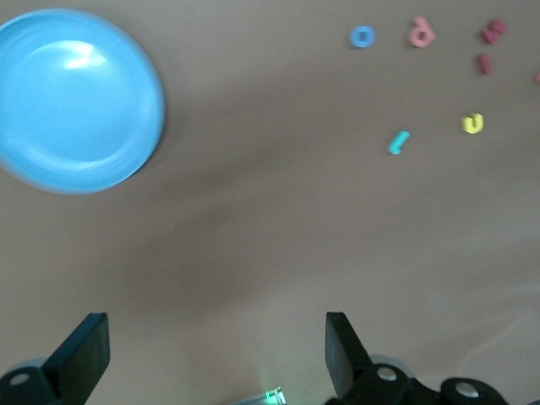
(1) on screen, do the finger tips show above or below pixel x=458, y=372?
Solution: The finger tips appear above pixel x=458, y=372 in the frame.
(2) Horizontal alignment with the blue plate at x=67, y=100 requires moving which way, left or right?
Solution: Left for the blue plate at x=67, y=100.
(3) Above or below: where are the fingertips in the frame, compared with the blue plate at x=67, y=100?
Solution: The fingertips appear below the blue plate at x=67, y=100 in the frame.
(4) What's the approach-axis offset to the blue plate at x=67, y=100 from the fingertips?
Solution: 26.6 centimetres.
